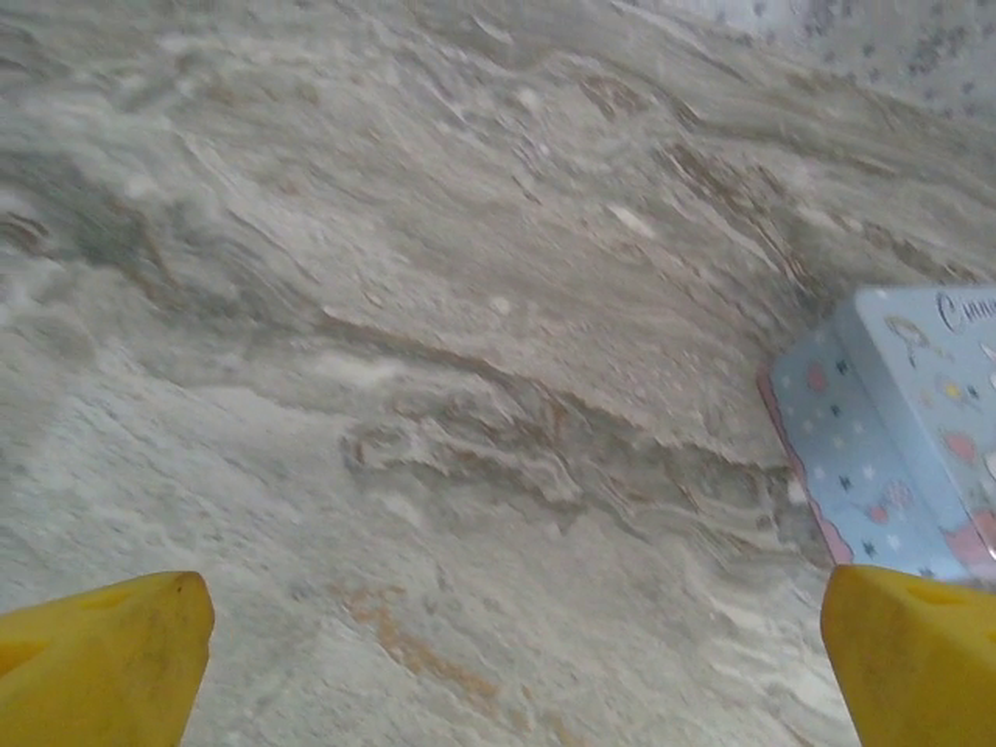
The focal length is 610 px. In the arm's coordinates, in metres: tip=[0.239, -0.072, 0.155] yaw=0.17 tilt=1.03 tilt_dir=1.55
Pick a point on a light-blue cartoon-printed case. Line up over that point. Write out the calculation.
Light-blue cartoon-printed case: at (903, 428)
Spot straight below the gripper: (390, 683)
Error right in the image ≈ 0.192 m
Error up in the image ≈ 0.093 m
Image right, in the arm's axes = (cos(yaw), sin(yaw)) = (cos(0.17), sin(0.17)) = (0.986, 0.169)
Image up, in the arm's axes = (-sin(yaw), cos(yaw)) = (-0.169, 0.986)
Move = error right * image right + error up * image up = 0.192 * (0.986, 0.169) + 0.093 * (-0.169, 0.986) = (0.174, 0.124) m
Goal = tip + move = (0.239, -0.072) + (0.174, 0.124) = (0.413, 0.052) m
Length of the move = sqrt(0.174^2 + 0.124^2) = 0.214 m
Lined up before the move (within 0.02 m)? 0.214 >= 0.02, so no
